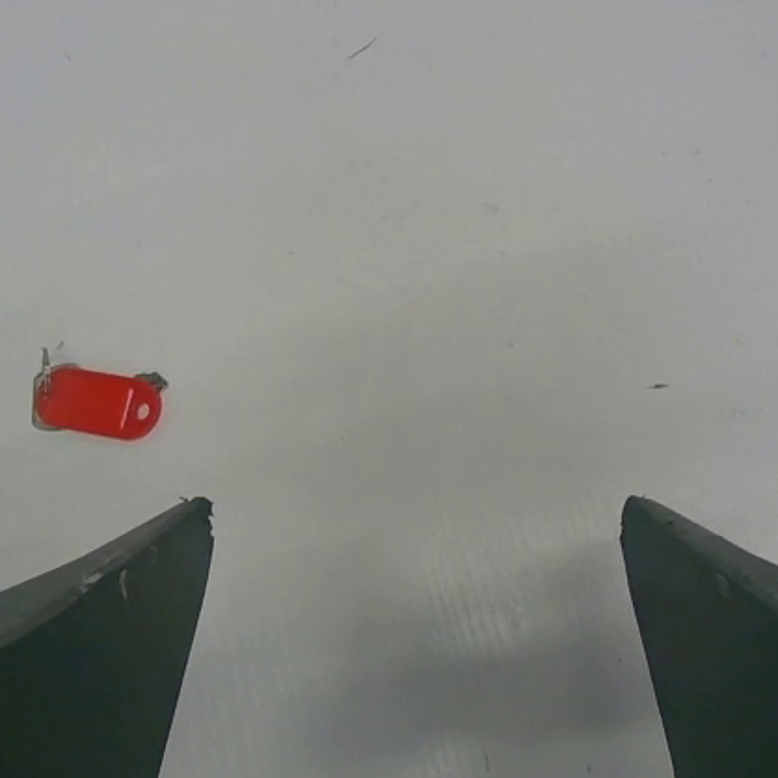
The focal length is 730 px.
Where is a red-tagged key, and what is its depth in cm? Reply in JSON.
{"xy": [77, 399], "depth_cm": 25.3}
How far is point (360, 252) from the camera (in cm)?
25.3
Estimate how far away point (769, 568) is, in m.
0.105
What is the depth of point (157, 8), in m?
0.307
